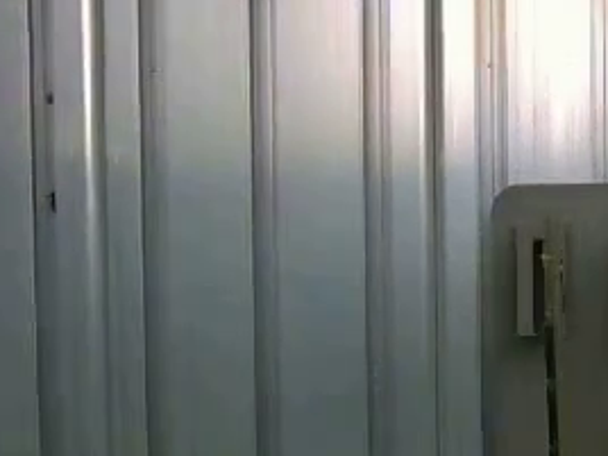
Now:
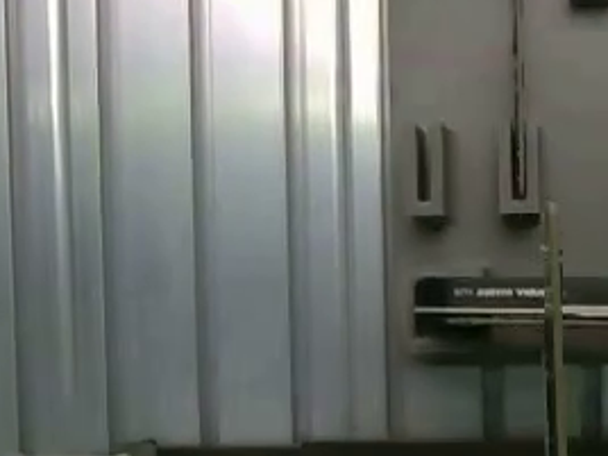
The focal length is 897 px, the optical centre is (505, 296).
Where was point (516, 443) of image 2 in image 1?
out of view
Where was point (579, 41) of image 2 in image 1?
out of view
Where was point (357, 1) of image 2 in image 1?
[457, 390]
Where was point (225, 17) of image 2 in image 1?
[300, 403]
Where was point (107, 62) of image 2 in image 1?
[160, 451]
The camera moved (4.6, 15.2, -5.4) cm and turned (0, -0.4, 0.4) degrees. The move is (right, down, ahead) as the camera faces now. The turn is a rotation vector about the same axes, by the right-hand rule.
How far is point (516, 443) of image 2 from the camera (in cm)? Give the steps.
In image 1: out of view, so can't triangulate
Depth ≈ 35.4 cm
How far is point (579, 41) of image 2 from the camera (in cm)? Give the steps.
In image 1: out of view, so can't triangulate
Depth ≈ 35.0 cm
